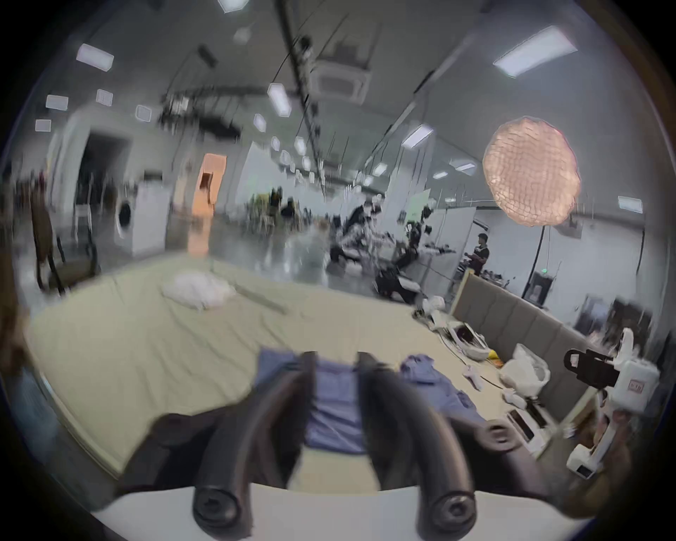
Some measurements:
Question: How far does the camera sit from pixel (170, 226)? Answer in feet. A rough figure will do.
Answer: 11ft.

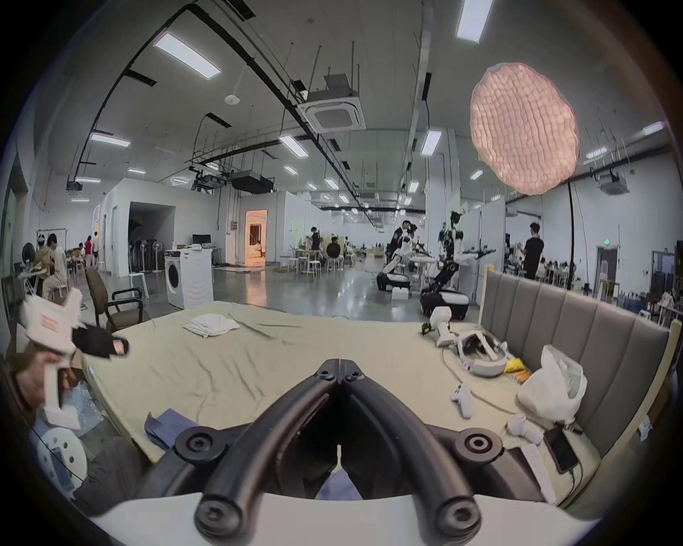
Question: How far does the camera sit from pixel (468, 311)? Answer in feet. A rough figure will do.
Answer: 9ft.

